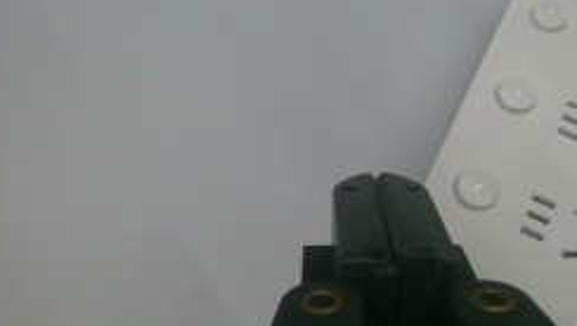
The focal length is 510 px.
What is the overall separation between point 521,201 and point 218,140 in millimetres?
119

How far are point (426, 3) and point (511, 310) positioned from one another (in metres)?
0.204

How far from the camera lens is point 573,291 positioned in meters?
0.150

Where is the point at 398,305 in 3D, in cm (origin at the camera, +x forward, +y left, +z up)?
(7.7, -1.7, -2.2)

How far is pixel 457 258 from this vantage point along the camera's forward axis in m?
0.077

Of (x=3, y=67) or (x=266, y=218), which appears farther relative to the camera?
(x=3, y=67)

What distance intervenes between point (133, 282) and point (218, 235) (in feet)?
0.115

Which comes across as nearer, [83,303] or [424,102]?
[83,303]

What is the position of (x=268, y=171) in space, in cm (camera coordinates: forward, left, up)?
(20.8, 0.8, -0.4)

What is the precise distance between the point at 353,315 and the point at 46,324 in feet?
0.504

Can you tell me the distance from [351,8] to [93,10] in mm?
120

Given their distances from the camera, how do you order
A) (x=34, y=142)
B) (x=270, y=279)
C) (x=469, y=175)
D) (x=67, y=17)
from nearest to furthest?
(x=469, y=175)
(x=270, y=279)
(x=34, y=142)
(x=67, y=17)

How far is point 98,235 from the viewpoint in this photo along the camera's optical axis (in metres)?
0.198

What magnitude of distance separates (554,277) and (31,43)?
23.2 cm

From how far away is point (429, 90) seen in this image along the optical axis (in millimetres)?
222

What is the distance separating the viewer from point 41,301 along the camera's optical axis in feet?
0.614

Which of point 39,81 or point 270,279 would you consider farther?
point 39,81

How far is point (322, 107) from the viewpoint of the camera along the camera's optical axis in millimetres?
220

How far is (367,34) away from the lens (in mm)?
237

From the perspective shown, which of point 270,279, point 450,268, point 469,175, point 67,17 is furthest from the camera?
point 67,17

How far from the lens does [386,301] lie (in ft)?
0.251

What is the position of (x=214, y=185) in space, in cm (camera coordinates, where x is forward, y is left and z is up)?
(20.6, 2.9, -0.9)

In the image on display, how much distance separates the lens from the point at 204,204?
0.663 feet
